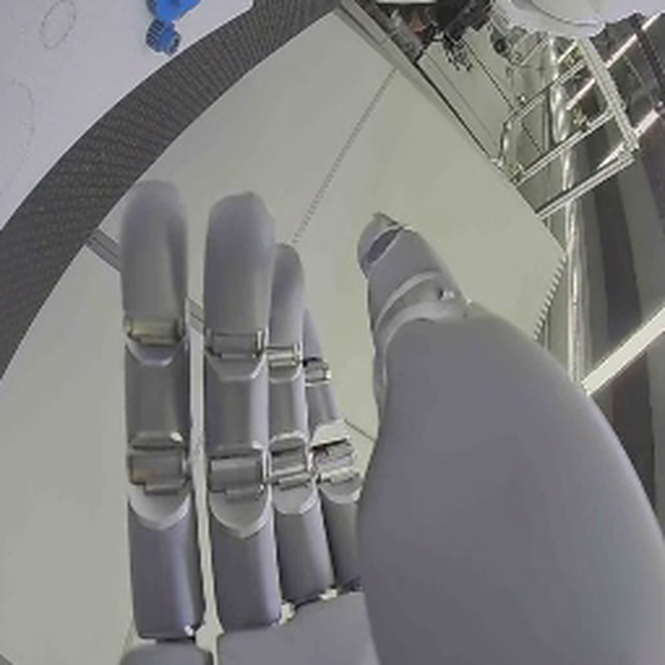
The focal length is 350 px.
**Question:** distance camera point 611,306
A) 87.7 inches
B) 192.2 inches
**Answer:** A) 87.7 inches

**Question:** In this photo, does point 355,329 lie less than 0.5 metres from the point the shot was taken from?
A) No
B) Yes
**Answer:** A) No

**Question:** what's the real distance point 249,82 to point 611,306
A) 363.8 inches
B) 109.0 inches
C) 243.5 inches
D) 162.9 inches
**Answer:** B) 109.0 inches

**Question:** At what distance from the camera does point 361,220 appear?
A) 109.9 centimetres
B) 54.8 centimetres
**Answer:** A) 109.9 centimetres

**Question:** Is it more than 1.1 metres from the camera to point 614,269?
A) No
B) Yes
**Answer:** B) Yes

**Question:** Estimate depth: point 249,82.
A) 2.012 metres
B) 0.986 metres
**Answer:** B) 0.986 metres

